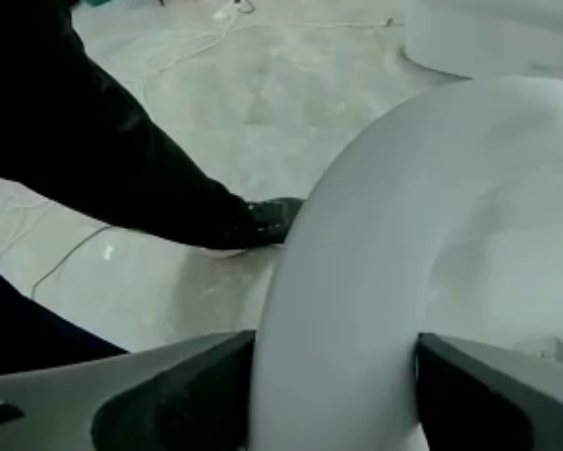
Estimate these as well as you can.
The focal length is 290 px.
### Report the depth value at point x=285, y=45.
106.5 centimeters

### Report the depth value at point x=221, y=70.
106.1 centimeters

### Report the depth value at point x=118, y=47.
146.1 centimeters

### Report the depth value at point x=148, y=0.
182.1 centimeters

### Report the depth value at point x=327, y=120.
81.5 centimeters

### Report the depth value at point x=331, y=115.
82.3 centimeters

